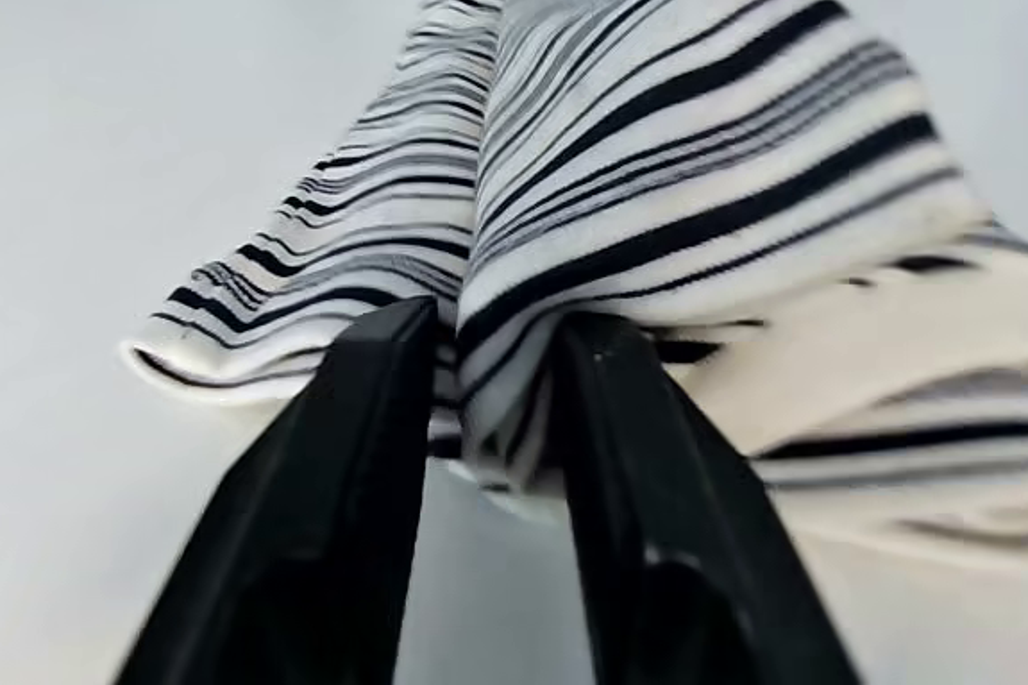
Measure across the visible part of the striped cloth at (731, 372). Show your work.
Real span ≈ 17.6 cm
Endpoints: (381, 96), (965, 557)
Span in pixels = √((965 - 381)² + (557 - 96)²) = 744 px
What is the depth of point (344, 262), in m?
0.12
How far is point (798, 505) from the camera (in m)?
0.09
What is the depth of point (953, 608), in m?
0.08
